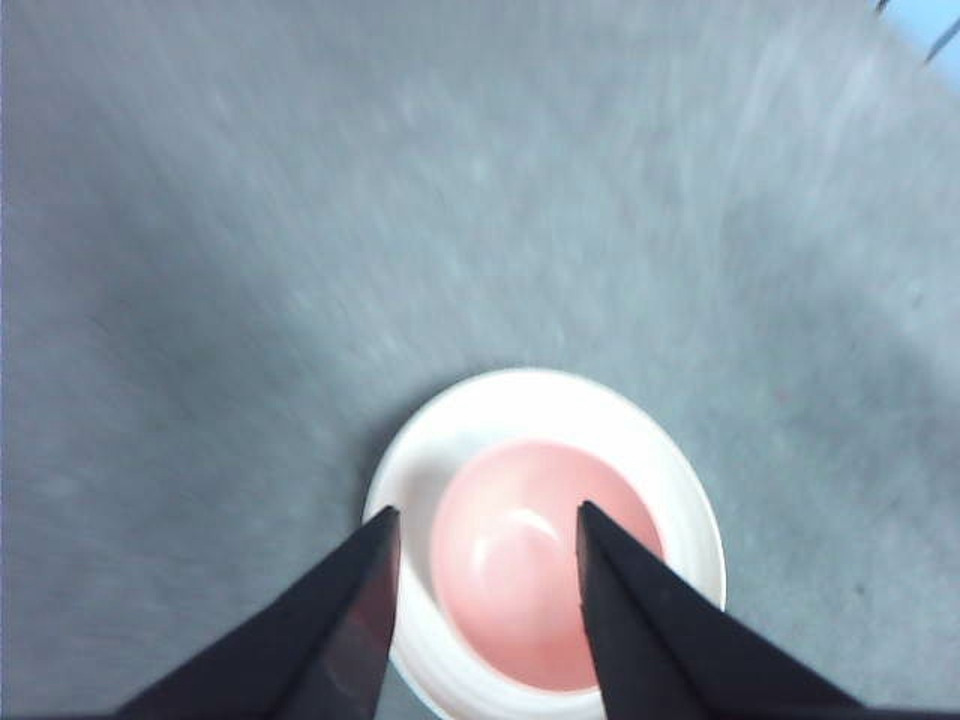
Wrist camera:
The bowl at x=525, y=587: lateral and vertical shift needed to align the TCP?
Answer: right: 1.8 centimeters; down: 17.7 centimeters
